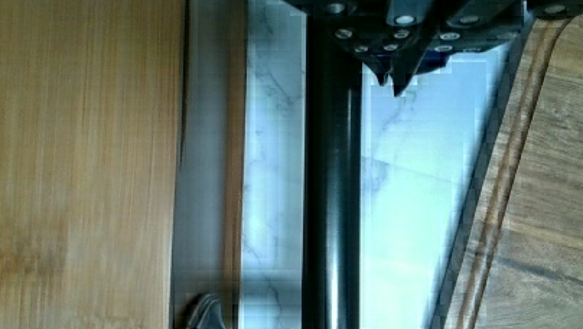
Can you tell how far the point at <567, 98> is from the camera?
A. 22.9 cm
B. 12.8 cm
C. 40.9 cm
A
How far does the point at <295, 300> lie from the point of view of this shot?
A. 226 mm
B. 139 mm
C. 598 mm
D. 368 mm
A
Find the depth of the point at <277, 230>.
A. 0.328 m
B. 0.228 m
B
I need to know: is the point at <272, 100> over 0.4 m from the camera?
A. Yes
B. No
B
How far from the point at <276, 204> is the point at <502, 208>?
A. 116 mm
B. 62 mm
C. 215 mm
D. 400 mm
A
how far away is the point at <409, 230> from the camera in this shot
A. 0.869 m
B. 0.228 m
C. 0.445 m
B
